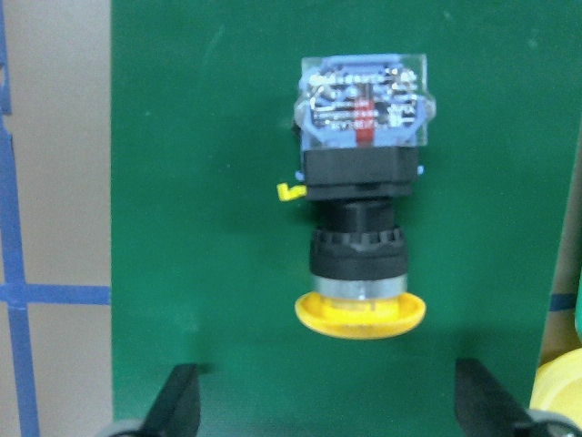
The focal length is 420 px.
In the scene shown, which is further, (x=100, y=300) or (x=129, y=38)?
(x=100, y=300)

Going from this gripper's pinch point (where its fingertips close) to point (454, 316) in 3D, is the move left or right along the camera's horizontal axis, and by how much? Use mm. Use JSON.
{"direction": "right", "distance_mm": 44}

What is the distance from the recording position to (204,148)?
13.4cm

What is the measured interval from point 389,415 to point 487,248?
0.227 ft

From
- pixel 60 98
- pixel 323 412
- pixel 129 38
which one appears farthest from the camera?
pixel 60 98

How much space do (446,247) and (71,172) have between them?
17.3cm

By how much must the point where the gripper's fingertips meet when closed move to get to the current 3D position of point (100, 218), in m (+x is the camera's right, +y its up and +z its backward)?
(-0.106, 0.057, -0.048)

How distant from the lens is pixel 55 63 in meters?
0.195

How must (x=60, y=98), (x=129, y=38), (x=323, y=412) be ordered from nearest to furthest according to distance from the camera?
(x=129, y=38)
(x=323, y=412)
(x=60, y=98)

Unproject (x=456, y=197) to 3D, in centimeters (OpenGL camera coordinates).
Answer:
(5.4, 0.7, -13.9)

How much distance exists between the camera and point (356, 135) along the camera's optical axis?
0.118 m

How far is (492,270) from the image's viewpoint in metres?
0.143

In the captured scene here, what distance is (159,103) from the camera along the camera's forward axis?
13.1 centimetres

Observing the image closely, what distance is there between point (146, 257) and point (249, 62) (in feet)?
0.231

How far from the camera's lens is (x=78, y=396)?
22.4 cm

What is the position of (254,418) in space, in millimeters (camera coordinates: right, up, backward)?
(-14, -71, -151)

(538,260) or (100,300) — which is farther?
(100,300)

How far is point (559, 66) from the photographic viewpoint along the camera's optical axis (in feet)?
0.434

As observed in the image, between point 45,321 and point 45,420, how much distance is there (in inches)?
2.23

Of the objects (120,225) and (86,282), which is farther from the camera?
(86,282)

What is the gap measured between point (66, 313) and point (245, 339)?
12.1 centimetres

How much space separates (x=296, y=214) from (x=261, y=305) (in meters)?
0.033

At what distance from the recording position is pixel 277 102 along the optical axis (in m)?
0.132

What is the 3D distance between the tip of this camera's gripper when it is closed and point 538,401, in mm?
114

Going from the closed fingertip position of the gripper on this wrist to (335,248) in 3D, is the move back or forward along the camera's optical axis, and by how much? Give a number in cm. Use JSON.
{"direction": "back", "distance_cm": 4.0}

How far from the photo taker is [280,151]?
135mm

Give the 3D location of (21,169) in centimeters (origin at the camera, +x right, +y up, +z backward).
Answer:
(-13.1, 2.3, -20.3)
